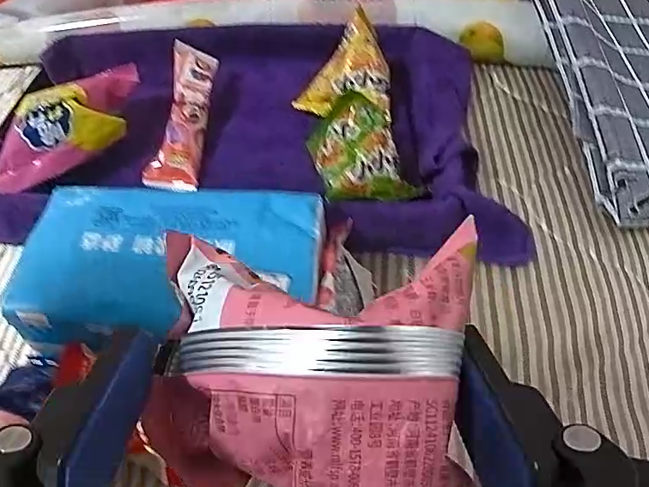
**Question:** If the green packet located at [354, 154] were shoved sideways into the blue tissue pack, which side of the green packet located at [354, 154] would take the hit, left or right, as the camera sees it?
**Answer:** left

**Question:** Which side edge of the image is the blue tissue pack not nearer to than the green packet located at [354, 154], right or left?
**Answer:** right

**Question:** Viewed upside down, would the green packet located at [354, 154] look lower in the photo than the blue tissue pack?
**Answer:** yes

